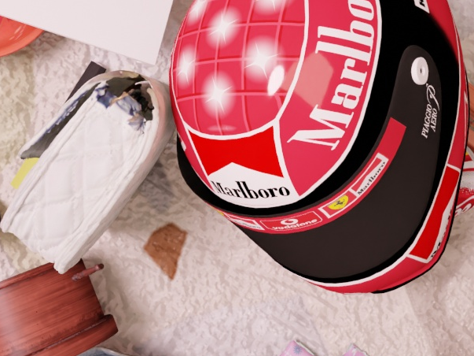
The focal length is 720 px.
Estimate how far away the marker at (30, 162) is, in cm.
61.3
